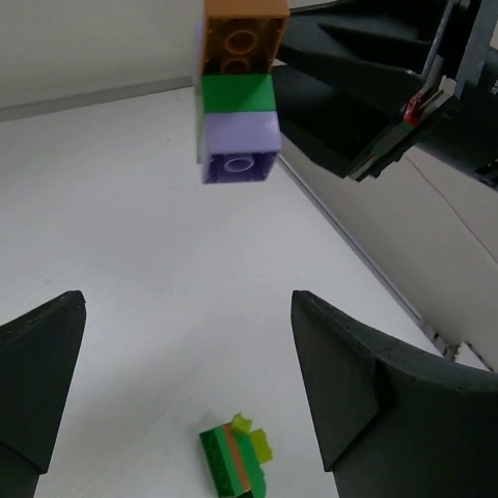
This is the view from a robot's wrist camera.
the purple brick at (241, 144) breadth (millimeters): 33
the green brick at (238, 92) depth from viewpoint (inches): 7.0
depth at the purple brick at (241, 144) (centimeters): 17.3
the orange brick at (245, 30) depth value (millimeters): 159
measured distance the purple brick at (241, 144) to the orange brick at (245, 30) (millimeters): 44
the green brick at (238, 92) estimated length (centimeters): 3.1
